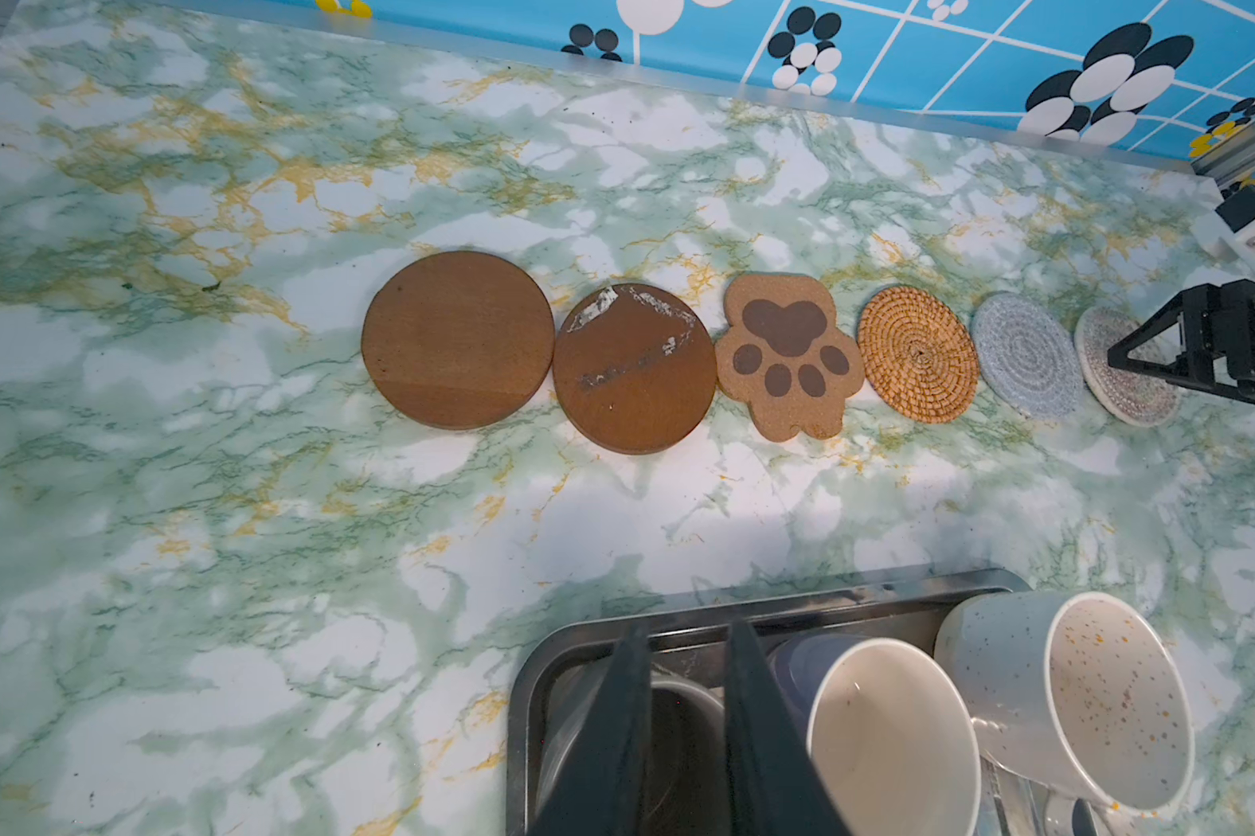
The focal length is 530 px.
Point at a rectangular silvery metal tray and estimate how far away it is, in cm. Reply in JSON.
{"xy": [893, 606], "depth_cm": 34.0}
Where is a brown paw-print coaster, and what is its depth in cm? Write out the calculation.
Position in the image: (787, 361)
Endpoints: (790, 275), (790, 438)
Size in pixels = 438 - 275 = 163 px
Physical size ≈ 11.9 cm
Depth = focal length * physical size / size in pixels = 530 * 11.9 / 163 = 38.7 cm
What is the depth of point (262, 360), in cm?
30.6
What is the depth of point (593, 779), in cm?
6.1
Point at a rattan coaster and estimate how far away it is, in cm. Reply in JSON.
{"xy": [914, 341], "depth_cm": 42.7}
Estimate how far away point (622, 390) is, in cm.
34.4
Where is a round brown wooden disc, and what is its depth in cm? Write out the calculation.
Position in the image: (457, 341)
Endpoints: (457, 251), (457, 428)
Size in pixels = 428 - 251 = 177 px
Physical size ≈ 10.9 cm
Depth = focal length * physical size / size in pixels = 530 * 10.9 / 177 = 32.6 cm
